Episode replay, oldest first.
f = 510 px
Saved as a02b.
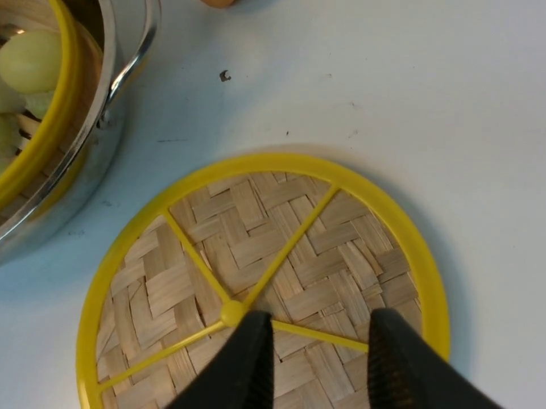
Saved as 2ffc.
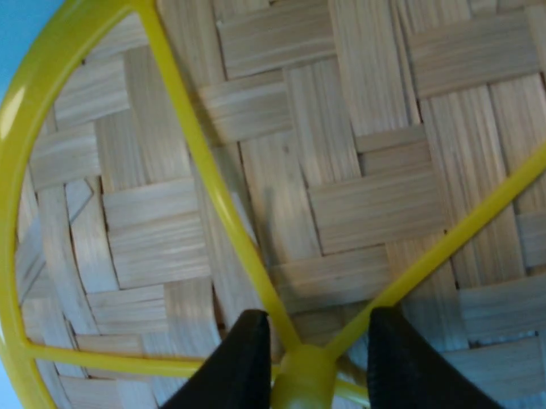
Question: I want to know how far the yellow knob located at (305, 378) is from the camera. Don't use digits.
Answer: four inches

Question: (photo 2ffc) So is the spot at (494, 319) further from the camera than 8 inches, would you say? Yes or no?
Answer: no

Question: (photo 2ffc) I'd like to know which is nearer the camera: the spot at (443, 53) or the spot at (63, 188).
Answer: the spot at (443, 53)

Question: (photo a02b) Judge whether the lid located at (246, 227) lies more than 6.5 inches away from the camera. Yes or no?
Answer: yes

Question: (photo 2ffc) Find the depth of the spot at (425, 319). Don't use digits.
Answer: five inches

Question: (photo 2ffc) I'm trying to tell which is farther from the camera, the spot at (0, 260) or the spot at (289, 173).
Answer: the spot at (0, 260)

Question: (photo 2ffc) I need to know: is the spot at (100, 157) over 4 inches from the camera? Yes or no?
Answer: yes

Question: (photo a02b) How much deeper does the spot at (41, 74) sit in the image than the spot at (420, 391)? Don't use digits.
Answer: eleven inches

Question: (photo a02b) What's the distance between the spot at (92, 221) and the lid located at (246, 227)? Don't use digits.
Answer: five inches

